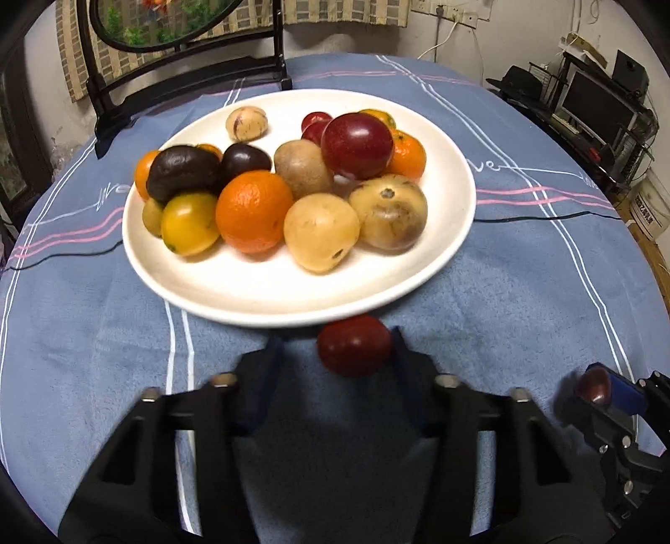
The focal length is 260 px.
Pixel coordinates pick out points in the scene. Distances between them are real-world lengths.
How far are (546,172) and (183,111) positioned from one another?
504mm

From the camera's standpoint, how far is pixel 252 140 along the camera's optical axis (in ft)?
0.72

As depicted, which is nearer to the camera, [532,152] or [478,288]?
[478,288]

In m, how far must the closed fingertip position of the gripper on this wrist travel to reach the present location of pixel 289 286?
0.03

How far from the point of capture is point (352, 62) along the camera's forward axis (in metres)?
0.40

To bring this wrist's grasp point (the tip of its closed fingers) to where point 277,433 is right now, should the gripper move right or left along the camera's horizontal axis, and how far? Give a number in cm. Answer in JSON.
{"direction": "left", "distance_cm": 2.6}

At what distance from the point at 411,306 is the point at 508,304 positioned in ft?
0.22

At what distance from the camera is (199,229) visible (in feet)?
0.41

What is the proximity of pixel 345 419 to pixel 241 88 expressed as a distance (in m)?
0.49

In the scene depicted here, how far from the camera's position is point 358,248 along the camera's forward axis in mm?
148

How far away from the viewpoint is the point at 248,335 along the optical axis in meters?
0.12

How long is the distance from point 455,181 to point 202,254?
0.567ft

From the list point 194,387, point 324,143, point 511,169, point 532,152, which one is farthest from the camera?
point 532,152

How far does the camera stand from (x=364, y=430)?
0.10 m

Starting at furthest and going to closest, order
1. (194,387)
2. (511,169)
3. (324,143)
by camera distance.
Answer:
(511,169), (324,143), (194,387)

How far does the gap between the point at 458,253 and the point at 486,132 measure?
0.21 meters

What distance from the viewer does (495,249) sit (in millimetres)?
154

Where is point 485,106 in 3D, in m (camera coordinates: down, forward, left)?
(-0.255, 0.302, -0.242)

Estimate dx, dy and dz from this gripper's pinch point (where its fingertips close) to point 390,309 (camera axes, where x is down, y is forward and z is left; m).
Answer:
(-0.012, 0.002, -0.030)

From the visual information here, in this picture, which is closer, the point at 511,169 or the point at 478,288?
the point at 478,288

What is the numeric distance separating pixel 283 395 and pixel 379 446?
51mm

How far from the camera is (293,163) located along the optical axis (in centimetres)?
13.8

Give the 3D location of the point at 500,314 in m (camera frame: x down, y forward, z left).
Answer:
(0.029, 0.129, -0.099)

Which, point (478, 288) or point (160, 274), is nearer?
point (160, 274)

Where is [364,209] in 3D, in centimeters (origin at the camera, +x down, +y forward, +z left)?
(-2.9, 12.9, -1.5)

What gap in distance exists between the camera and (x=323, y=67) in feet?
1.26

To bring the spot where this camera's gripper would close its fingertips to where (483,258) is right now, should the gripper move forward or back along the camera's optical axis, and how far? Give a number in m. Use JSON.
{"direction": "forward", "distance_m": 0.019}
